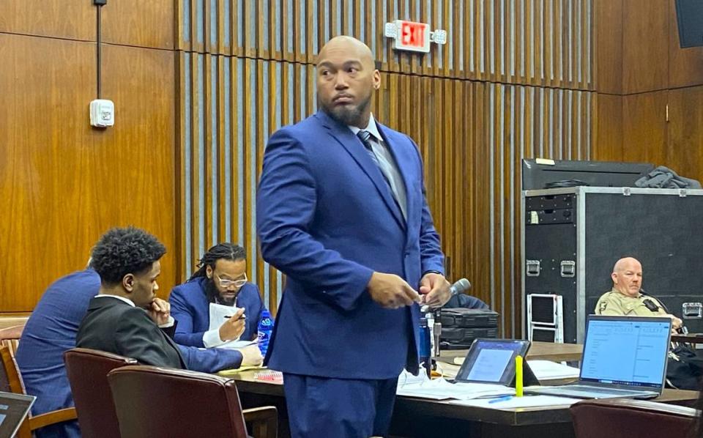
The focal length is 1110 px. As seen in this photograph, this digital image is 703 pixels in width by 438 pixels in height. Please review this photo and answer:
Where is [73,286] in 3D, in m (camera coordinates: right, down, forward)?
(-0.97, 0.23, 3.85)

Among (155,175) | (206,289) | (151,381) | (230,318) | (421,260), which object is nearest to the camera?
(151,381)

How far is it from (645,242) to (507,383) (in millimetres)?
4672

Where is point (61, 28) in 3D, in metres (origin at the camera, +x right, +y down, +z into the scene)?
(-1.63, -1.07, 6.24)

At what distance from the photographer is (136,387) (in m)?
2.35

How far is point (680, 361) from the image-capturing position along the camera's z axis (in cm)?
451

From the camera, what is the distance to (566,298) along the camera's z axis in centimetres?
731

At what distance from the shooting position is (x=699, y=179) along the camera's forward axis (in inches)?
324

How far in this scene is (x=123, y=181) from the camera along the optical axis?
6.43 m

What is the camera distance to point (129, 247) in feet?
11.5

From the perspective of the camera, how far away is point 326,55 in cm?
267

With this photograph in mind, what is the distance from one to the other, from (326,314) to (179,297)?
241cm

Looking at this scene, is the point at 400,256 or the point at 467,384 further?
the point at 467,384

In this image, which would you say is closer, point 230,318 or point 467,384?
point 467,384

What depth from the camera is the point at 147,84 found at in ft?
21.5

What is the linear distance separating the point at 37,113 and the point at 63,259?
828 millimetres

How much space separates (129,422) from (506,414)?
0.84 metres

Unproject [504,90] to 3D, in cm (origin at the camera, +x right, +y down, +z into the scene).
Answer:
(112, -95, 815)

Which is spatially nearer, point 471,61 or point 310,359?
point 310,359

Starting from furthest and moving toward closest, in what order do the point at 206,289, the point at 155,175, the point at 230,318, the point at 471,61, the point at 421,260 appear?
the point at 471,61 > the point at 155,175 > the point at 206,289 > the point at 230,318 > the point at 421,260

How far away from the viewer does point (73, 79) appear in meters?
6.29

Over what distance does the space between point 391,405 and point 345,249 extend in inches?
15.8

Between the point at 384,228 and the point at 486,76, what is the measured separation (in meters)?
5.61
